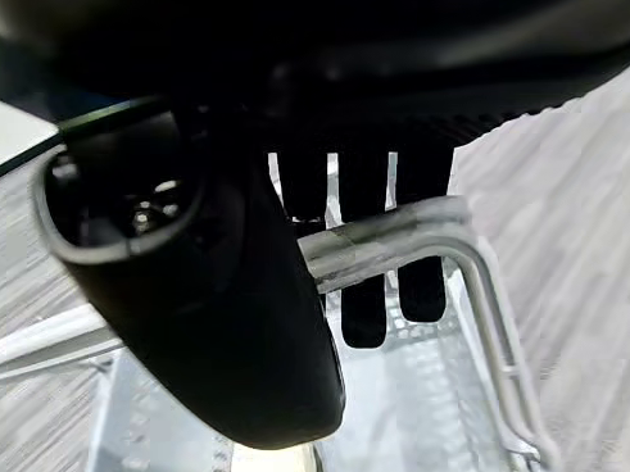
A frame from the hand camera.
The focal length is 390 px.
### is the spot at (x=520, y=387) nearer to camera compared to the spot at (x=139, y=196)
Reply YES or NO.
NO

### Depth-wise, the spot at (x=539, y=377) or the spot at (x=411, y=355): which comes first?
the spot at (x=411, y=355)

### Is the camera closer to the spot at (x=311, y=341) than to the spot at (x=134, y=431)? Reply YES or NO.
YES

